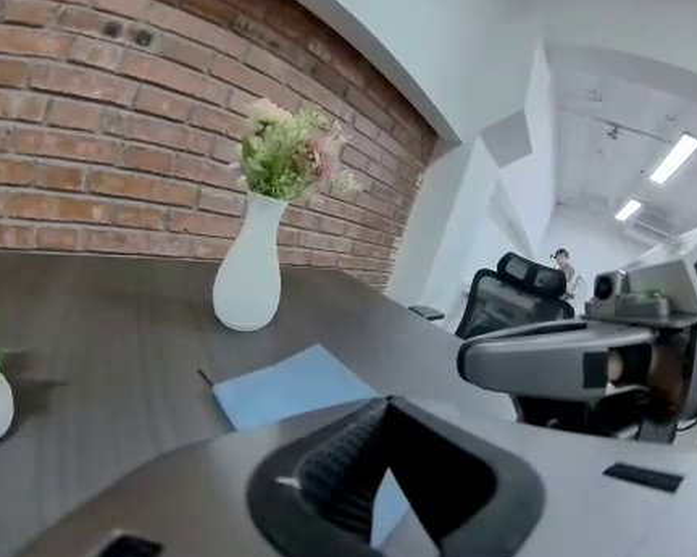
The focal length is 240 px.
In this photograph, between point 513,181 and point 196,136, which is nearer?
point 196,136

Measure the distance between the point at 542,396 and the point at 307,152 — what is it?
1.044 ft

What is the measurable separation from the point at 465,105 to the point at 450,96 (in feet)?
0.451

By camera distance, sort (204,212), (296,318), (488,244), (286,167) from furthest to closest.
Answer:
(488,244), (204,212), (296,318), (286,167)

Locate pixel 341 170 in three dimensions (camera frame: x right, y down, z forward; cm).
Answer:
(-2.9, -34.9, 75.2)

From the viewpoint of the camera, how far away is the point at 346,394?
286 millimetres

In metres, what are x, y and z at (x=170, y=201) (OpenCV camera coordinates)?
(-0.400, -0.169, 0.480)

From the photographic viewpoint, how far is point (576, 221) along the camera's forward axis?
375.2 cm

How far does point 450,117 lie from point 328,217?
2.040ft

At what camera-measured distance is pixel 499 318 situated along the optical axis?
1.036 m

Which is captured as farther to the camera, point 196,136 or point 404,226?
point 404,226

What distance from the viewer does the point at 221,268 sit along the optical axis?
34.5cm

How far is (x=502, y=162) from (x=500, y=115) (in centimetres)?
38.4

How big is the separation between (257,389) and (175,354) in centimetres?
11.9

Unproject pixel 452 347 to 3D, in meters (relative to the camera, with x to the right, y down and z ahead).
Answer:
(0.241, 0.165, 0.525)

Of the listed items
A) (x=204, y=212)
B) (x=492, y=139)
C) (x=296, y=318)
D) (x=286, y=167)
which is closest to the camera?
(x=286, y=167)

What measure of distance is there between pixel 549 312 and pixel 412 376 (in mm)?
997

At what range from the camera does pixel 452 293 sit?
127.5 centimetres

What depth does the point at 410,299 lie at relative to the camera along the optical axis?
42.51 inches

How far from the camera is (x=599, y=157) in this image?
7.994ft

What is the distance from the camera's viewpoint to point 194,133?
45.4cm

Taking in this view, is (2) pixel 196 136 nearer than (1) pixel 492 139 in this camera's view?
Yes

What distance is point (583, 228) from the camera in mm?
3646
